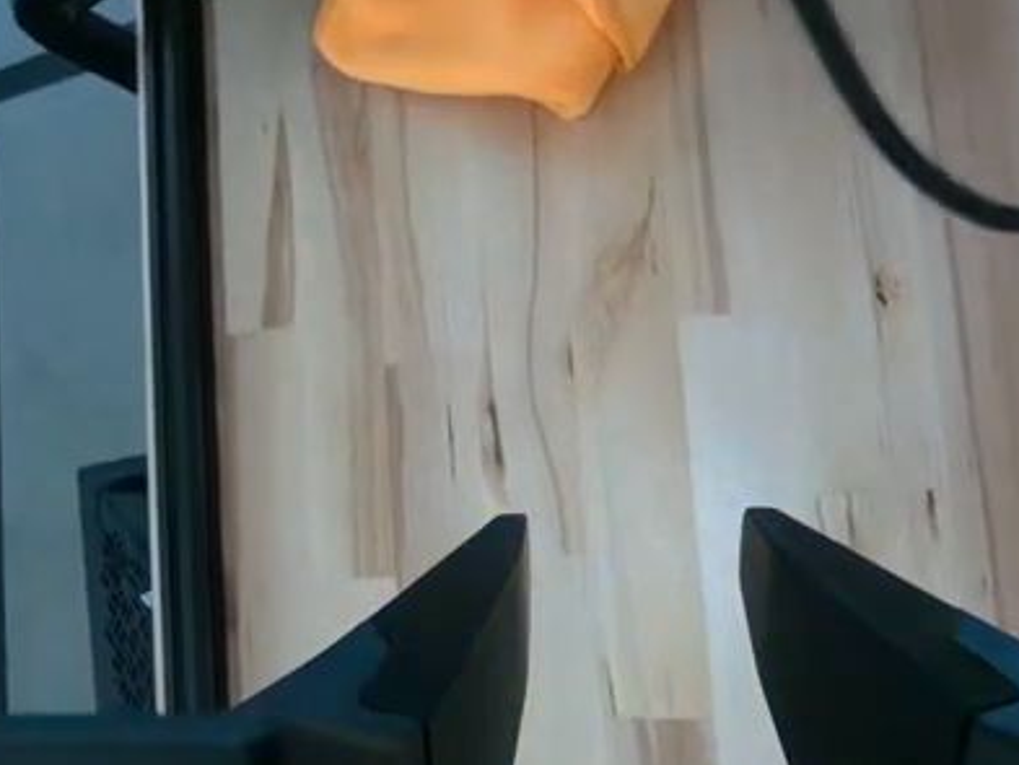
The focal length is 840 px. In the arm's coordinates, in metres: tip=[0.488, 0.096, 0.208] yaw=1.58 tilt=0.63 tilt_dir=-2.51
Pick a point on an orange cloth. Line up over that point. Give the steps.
Orange cloth: pixel (468, 9)
Spot straight below the gripper: (812, 534)
Offset right in the picture ~ -0.112 m
Offset up in the picture ~ 0.202 m
Picture right, in the arm's axes = (cos(yaw), sin(yaw)) = (cos(1.58), sin(1.58)) = (-0.009, 1.000)
Picture up, in the arm's axes = (-sin(yaw), cos(yaw)) = (-1.000, -0.009)
Move = offset right * picture right + offset up * picture up = -0.112 * (-0.009, 1.000) + 0.202 * (-1.000, -0.009) = (-0.201, -0.114) m
Target = tip + move = (0.488, 0.096) + (-0.201, -0.114) = (0.287, -0.018) m
Distance to move = sqrt((-0.201)**2 + (-0.114)**2) = 0.231 m
Lined up already (within 0.02 m)? 0.231 >= 0.02, so no
